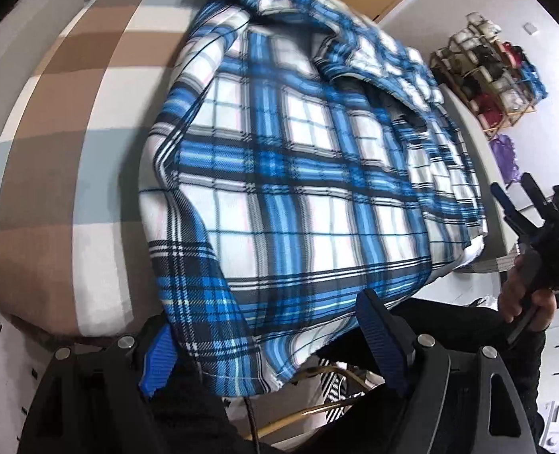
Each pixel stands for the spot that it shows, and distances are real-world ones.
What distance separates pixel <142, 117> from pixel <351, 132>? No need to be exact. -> The distance is about 14 centimeters.
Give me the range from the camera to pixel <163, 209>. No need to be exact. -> 8 centimeters from the camera.
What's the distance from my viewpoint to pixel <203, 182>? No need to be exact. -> Roughly 10 centimeters from the viewpoint.
